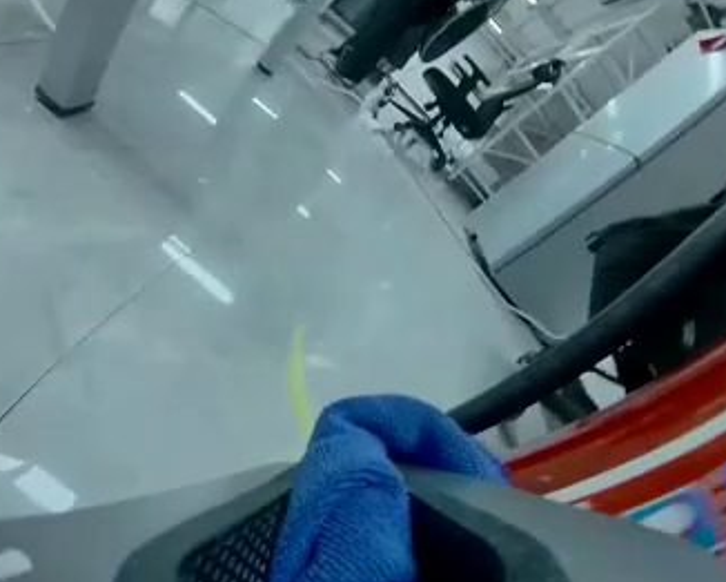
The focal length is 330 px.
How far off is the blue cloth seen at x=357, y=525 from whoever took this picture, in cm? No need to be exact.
7 cm
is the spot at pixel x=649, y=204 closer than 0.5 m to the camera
no
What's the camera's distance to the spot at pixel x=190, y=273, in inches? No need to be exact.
12 in
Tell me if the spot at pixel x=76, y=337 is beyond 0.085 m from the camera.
yes
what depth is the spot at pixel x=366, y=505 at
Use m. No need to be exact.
0.07 m
